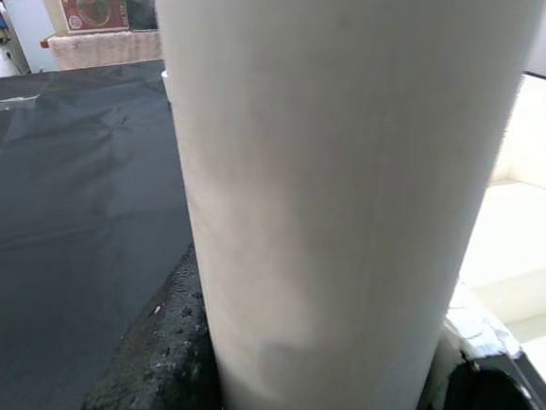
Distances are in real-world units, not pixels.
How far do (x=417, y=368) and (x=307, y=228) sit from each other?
1.18 inches

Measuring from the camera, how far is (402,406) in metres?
0.062

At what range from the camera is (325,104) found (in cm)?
4.4

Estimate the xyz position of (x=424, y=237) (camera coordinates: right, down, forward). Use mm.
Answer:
(21, 5, 53)

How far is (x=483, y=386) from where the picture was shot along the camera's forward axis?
0.191ft

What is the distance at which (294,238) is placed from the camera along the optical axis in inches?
2.06

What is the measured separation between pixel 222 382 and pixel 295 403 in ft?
0.046

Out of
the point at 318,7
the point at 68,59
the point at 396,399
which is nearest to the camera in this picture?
the point at 318,7

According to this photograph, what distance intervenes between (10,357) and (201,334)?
217 millimetres

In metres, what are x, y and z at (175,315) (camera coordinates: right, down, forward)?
(-0.016, 0.018, 0.062)

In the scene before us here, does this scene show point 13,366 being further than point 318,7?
Yes

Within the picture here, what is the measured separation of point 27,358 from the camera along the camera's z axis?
21.5cm

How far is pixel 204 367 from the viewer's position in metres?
0.060

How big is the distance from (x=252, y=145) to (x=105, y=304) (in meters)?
0.235

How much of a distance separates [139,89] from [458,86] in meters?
0.678

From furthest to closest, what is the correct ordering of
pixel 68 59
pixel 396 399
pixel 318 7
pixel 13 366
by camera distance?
pixel 68 59, pixel 13 366, pixel 396 399, pixel 318 7

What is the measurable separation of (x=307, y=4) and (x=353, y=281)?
0.035 m

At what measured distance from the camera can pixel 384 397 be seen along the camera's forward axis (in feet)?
0.191

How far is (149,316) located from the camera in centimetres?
6.3

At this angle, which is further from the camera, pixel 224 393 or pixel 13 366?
pixel 13 366

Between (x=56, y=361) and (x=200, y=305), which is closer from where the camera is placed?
(x=200, y=305)

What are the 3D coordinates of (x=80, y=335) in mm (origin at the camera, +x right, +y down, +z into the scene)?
(-113, 77, 226)

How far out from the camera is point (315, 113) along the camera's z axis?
0.045 metres
